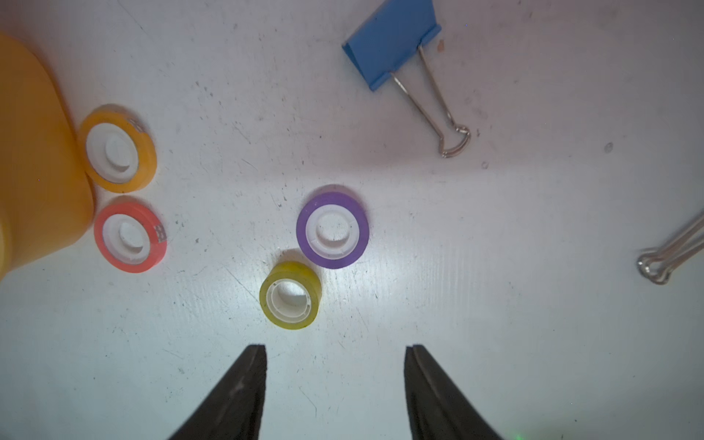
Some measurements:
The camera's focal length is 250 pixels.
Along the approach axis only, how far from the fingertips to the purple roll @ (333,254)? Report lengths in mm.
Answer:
~100 mm
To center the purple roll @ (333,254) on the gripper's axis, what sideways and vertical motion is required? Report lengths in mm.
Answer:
left 9 mm and down 22 mm
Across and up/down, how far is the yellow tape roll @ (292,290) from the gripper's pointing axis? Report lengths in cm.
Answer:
left 4.5 cm and down 5.5 cm
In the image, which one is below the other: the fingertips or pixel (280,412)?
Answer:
pixel (280,412)
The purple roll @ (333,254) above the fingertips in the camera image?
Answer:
yes
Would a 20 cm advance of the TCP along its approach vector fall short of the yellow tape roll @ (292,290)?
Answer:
no
